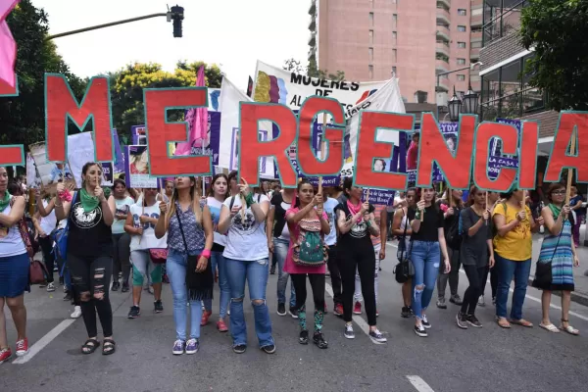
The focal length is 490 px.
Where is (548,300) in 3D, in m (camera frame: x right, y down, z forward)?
(3.00, 1.23, 5.82)

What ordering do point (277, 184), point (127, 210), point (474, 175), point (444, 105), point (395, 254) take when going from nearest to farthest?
point (474, 175)
point (127, 210)
point (395, 254)
point (277, 184)
point (444, 105)

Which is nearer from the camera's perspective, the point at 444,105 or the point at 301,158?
the point at 301,158

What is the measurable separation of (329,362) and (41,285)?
19.0 ft

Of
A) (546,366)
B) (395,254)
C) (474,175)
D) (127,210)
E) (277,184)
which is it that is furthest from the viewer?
(277,184)

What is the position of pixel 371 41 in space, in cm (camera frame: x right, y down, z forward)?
(907, -1797, 5744)

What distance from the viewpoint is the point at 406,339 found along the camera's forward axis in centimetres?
532

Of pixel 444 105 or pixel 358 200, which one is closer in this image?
pixel 358 200

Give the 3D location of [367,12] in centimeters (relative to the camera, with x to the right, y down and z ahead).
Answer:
(853, -2120, 5691)

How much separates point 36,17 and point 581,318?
15005 millimetres

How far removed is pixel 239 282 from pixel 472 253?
111 inches

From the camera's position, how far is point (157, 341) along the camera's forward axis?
205 inches

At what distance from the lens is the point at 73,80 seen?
16.7m

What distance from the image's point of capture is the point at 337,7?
56406mm

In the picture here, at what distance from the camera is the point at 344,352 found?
4.88 meters

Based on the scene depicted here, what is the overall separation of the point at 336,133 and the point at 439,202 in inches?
66.6

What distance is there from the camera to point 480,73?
22625 mm

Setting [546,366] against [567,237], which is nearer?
[546,366]

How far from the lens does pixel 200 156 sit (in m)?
4.89

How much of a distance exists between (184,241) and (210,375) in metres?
1.30

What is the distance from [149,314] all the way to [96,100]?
283cm

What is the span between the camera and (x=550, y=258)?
19.2 ft

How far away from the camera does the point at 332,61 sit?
56625mm
